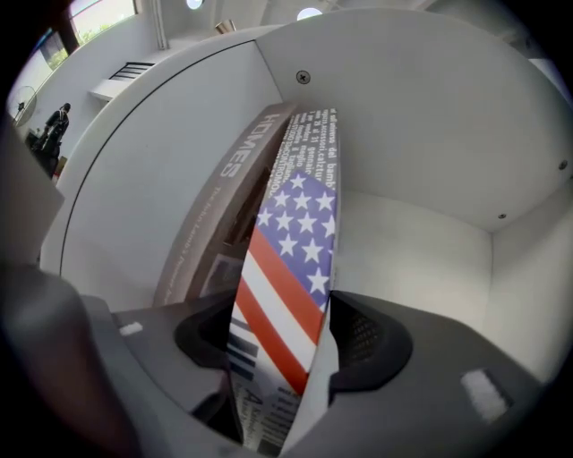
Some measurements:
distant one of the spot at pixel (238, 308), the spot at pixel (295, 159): The spot at pixel (295, 159).
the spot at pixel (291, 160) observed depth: 8 cm.
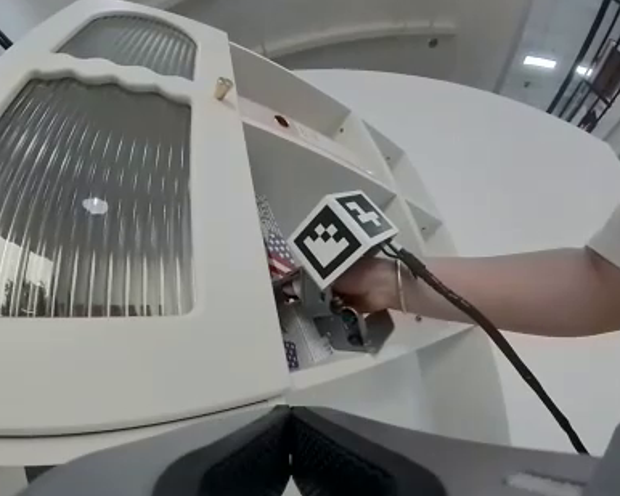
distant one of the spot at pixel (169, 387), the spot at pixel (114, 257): The spot at pixel (114, 257).
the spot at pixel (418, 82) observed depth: 118 cm.
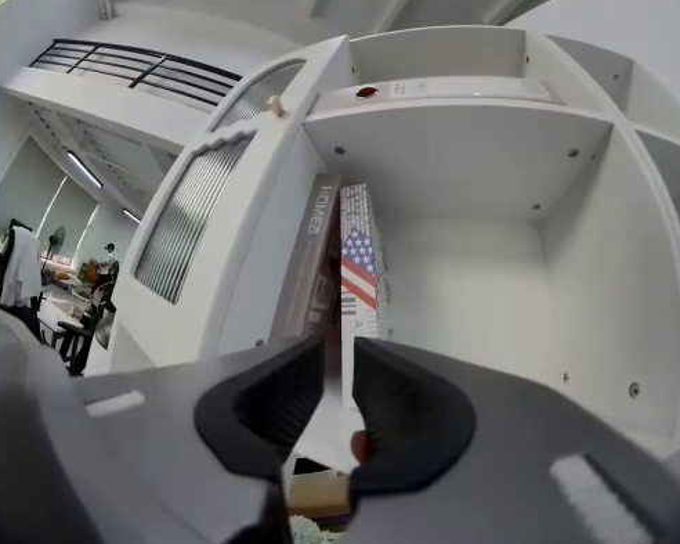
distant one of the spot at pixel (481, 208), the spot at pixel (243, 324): The spot at pixel (481, 208).
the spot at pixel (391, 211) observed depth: 38 cm.
